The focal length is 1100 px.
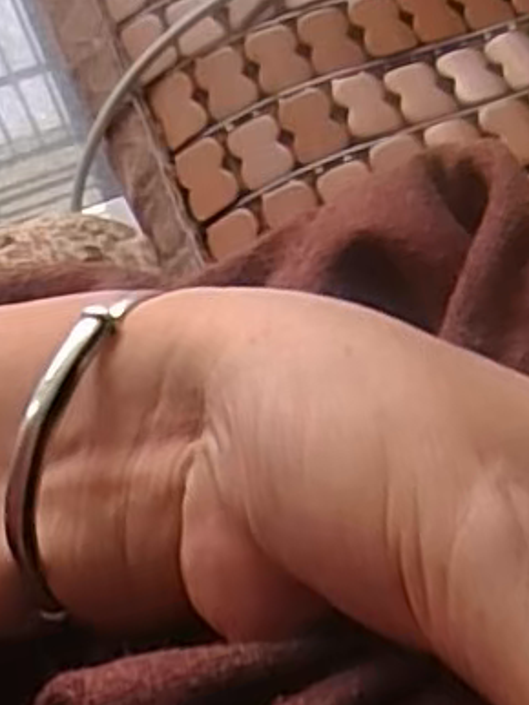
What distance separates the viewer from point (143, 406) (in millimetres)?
195

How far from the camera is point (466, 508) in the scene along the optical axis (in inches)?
6.07

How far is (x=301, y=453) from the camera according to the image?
16.5 cm

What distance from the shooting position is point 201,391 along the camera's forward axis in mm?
188

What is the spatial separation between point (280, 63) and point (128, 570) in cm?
19.4

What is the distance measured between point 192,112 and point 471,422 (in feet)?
0.676

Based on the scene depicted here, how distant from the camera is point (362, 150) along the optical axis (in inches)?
12.63

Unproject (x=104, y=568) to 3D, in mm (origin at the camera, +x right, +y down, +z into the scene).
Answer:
(-27, 37, 201)

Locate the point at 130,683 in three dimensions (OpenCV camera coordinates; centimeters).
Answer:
(-2.0, 5.1, 18.1)

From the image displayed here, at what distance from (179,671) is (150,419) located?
0.041m

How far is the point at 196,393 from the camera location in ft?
0.620

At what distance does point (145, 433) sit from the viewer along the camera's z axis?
7.67 inches

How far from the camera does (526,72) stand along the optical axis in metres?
0.332

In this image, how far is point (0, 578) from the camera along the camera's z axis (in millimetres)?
209

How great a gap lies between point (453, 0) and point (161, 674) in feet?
0.812

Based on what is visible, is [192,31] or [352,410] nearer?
[352,410]

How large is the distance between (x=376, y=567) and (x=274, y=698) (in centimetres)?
3.3

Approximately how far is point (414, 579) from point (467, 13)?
24.2 cm

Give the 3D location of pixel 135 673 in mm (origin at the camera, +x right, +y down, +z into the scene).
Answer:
(-20, 50, 182)
